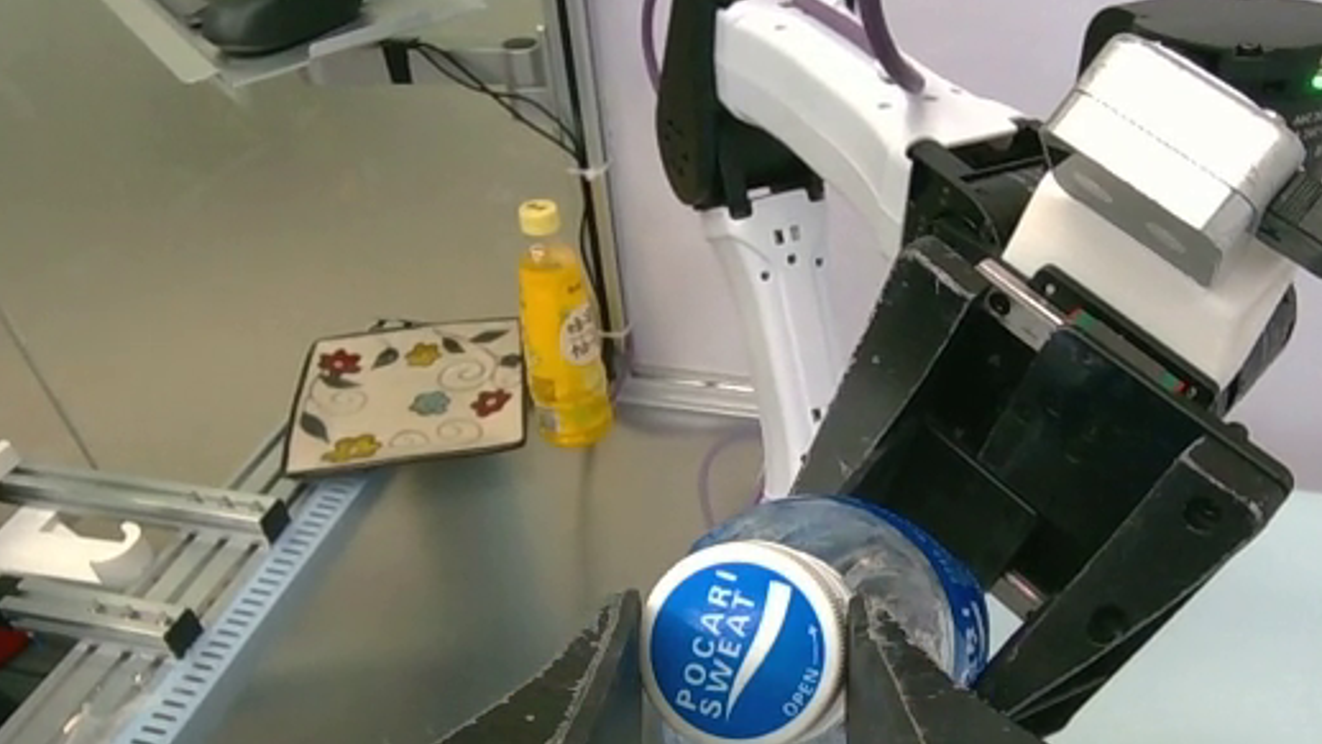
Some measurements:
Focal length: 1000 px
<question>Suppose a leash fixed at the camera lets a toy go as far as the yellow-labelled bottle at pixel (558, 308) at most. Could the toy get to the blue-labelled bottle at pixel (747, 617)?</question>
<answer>yes</answer>
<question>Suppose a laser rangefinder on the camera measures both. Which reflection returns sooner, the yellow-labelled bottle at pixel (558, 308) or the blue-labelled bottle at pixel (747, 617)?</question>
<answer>the blue-labelled bottle</answer>
